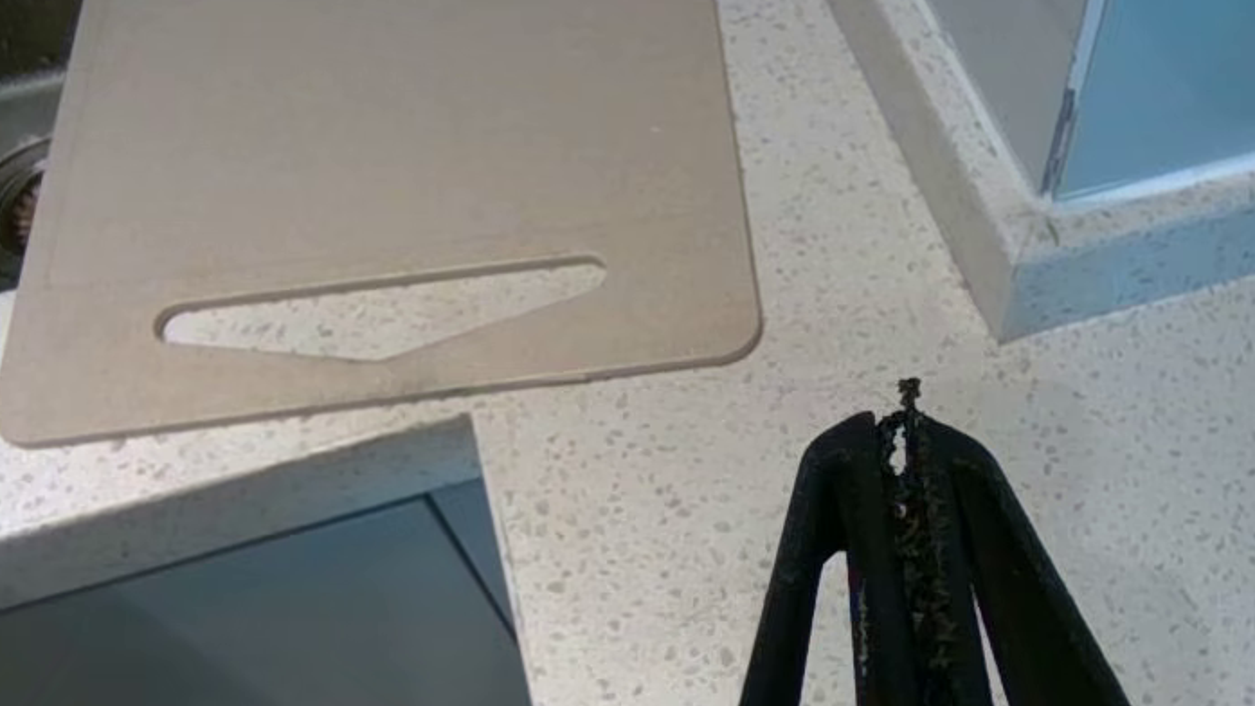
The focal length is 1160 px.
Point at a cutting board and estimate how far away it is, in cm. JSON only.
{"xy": [384, 80], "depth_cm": 41.0}
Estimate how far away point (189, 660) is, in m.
0.442
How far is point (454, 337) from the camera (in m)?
0.359
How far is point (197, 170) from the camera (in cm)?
39.5
